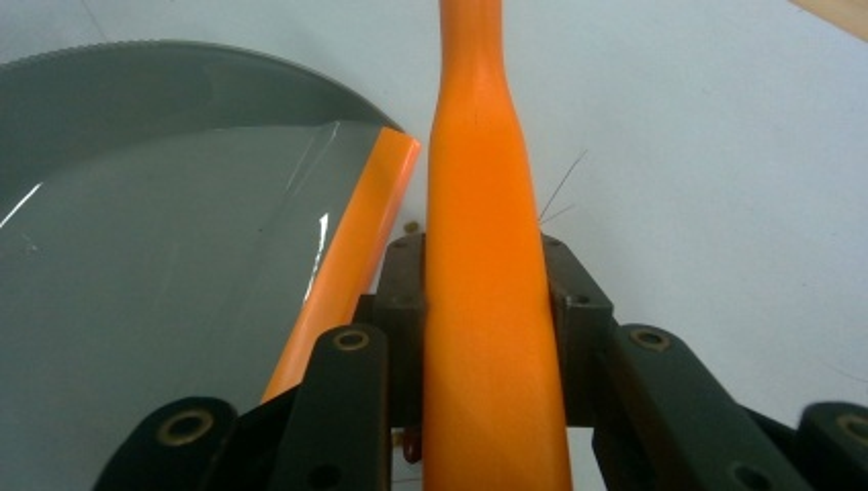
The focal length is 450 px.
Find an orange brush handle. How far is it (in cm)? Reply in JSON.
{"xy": [492, 430], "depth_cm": 6.8}
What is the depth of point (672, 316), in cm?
15.1
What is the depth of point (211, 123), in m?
0.186
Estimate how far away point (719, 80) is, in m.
0.207
